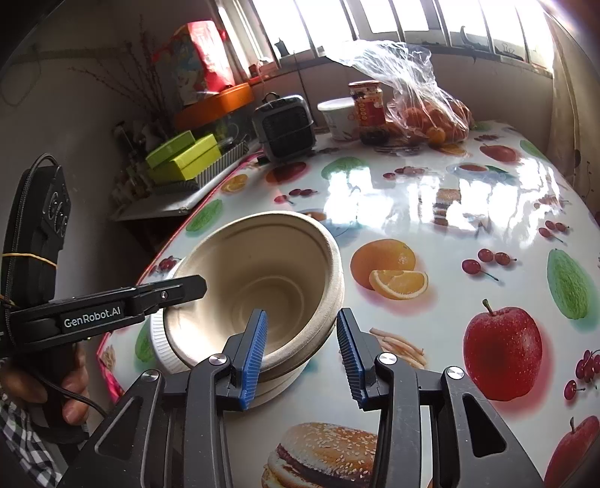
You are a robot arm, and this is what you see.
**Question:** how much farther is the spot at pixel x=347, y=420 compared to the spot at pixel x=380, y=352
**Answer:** 47 mm

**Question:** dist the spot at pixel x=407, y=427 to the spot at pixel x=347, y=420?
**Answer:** 112 mm

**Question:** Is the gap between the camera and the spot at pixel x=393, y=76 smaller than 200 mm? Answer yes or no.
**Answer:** no

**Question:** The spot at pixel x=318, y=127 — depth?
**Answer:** 617 mm

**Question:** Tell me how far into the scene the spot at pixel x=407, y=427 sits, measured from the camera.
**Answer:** 43 mm

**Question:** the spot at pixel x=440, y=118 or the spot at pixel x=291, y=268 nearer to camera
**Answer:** the spot at pixel x=291, y=268

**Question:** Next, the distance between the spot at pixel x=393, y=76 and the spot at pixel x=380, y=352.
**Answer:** 523 mm

